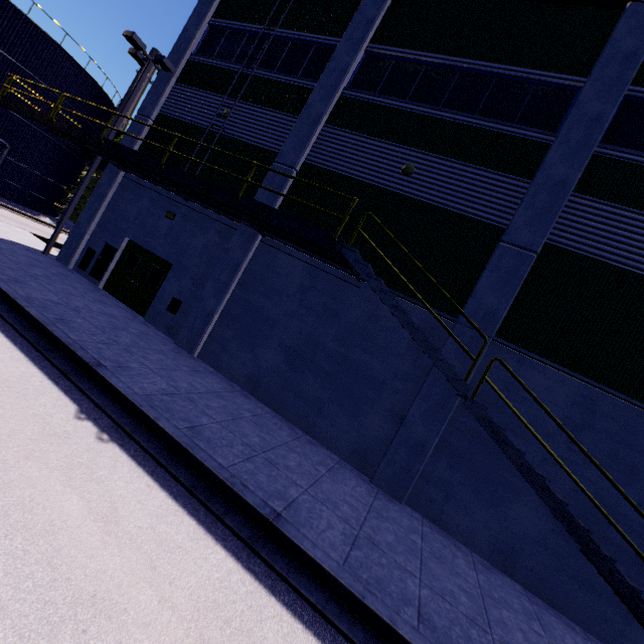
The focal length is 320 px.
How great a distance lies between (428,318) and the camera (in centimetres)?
917

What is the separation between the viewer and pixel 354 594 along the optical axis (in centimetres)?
453

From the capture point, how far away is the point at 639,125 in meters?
8.51

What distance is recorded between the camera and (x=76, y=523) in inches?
147

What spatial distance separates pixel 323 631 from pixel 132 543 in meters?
2.61

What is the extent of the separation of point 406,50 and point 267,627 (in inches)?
593

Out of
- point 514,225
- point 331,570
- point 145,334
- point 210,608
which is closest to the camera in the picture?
point 210,608

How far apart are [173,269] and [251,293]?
3.65 meters

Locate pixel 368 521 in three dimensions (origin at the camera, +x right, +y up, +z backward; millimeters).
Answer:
(968, -4131, -6660)

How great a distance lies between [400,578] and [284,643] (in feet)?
8.50

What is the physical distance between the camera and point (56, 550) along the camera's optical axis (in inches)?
132

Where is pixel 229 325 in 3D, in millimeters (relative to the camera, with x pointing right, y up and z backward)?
(-3194, -122, -11172)

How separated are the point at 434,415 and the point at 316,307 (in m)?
4.65

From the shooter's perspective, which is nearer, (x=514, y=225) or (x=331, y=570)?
(x=331, y=570)

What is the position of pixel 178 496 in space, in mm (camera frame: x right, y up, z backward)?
(-2207, -2688, -4957)

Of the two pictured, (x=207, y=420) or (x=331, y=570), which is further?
(x=207, y=420)

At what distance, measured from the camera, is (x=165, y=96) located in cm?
1420

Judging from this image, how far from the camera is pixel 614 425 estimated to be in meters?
7.48

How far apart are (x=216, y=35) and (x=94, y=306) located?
12.9 meters

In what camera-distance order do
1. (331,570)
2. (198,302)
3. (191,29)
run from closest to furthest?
(331,570)
(198,302)
(191,29)

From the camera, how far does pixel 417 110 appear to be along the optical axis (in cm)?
1042

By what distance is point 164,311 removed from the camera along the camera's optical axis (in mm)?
12172

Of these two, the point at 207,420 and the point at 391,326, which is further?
the point at 391,326
